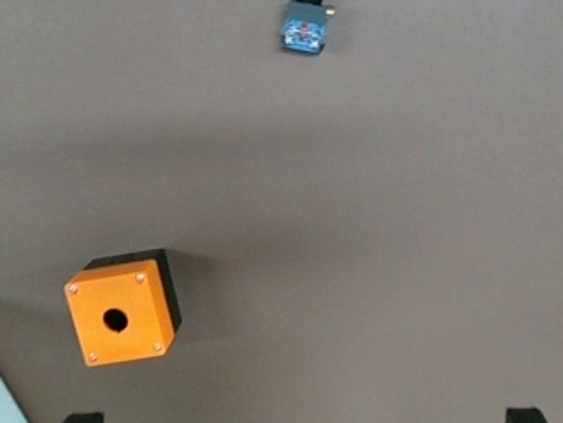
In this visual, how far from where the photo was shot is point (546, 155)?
58.8cm

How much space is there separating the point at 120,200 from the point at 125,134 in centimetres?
6.3

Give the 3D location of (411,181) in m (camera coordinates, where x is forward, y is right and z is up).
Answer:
(0.608, 0.118, 0.027)

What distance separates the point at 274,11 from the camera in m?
0.58

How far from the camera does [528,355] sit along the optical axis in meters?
0.64

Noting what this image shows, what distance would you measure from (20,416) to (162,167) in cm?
29.3

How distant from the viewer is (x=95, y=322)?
0.61 meters

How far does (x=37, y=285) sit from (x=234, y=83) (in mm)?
272

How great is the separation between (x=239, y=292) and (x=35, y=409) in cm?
24.3

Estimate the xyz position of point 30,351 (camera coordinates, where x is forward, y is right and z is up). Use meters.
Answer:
(0.694, -0.242, -0.135)

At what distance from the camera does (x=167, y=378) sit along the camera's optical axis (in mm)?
689

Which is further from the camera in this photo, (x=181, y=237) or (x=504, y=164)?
(x=181, y=237)

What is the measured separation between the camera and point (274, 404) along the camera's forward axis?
68.5 centimetres

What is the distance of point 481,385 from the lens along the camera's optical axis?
657mm

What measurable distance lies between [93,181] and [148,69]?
0.381 ft

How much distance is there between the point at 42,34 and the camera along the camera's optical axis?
607 millimetres

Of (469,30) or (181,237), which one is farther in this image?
(181,237)

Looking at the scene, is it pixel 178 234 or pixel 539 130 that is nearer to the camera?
pixel 539 130

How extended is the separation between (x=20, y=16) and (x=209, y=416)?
41.5 centimetres

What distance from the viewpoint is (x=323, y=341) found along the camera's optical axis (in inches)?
26.02

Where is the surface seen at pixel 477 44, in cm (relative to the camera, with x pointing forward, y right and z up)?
(56.8, 17.0, 14.5)
